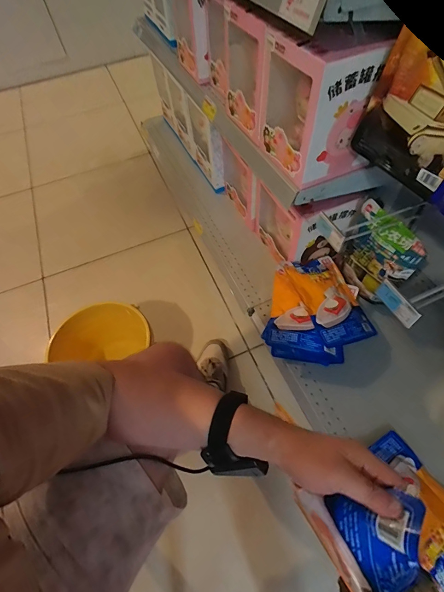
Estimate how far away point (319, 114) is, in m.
0.521
